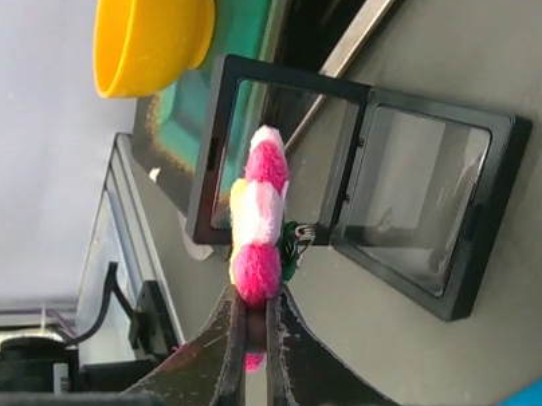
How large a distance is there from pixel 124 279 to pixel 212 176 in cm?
37.8

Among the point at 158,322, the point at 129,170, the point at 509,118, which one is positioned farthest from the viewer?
the point at 129,170

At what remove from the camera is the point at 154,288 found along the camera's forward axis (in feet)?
1.458

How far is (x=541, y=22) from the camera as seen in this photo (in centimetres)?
15.9

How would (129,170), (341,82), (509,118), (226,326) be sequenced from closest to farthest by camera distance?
(226,326), (509,118), (341,82), (129,170)

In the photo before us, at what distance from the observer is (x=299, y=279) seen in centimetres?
26.3

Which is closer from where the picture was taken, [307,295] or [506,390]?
[506,390]

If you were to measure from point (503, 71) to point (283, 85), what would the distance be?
74 millimetres

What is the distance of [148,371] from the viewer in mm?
380

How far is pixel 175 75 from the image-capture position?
0.345 m

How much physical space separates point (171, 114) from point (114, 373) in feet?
0.629

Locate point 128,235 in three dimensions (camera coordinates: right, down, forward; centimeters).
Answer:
(-14.4, 3.3, 53.1)

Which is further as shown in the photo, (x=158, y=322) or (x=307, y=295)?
(x=158, y=322)

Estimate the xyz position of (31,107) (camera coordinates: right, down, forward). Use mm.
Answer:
(-247, -98, 544)

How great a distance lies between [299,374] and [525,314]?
10.2cm

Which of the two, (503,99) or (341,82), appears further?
(341,82)

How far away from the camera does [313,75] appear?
0.199 metres

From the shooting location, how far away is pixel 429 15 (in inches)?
7.82

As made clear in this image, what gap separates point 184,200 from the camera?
337 millimetres

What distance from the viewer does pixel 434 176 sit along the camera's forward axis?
0.607 feet

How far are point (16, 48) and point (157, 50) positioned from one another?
10.24 inches

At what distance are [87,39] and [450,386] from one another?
0.473m

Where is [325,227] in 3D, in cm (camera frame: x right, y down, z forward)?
(2.3, 1.1, 22.8)
